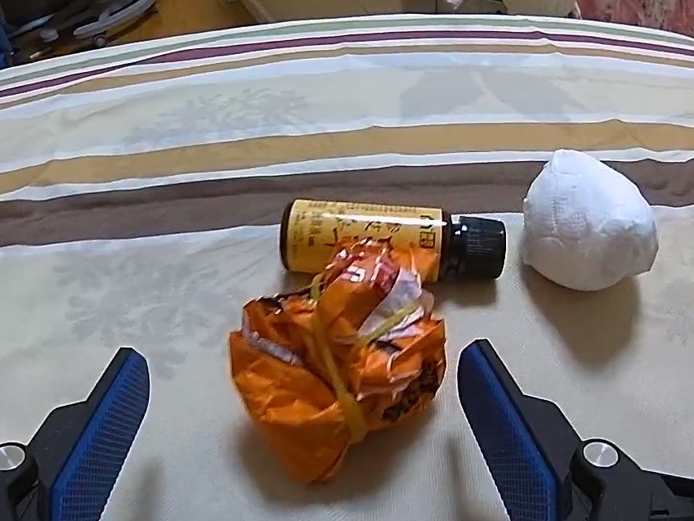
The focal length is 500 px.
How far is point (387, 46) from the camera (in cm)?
28.1
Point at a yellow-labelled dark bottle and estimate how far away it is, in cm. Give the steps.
Location: (469, 242)
Edges: (280, 234), (506, 250)
Apparent size = sqrt((506 - 280)^2 + (250 - 234)^2) = 227 px
True size ≈ 7.1 cm
Depth = focal length * true size / apparent size = 500 * 7.1 / 227 = 15.6 cm
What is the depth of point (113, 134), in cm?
24.4
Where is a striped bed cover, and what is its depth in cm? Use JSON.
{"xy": [24, 224], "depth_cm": 20.1}
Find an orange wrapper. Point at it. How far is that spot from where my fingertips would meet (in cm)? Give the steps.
Where the fingertips would meet: pixel (301, 356), depth ≈ 13.1 cm
Orange wrapper: pixel (338, 361), depth ≈ 10.9 cm
Forward = object depth - fingertip depth = 10.9 - 13.1 = -2.2 cm
Right of the fingertips ≈ 0.8 cm
Down from the fingertips ≈ -0.5 cm
Straight-line distance = sqrt(forward^2 + right^2 + down^2) = sqrt((-2.2)^2 + 0.8^2 + (-0.5)^2) = 2.4 cm
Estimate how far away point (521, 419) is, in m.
0.08
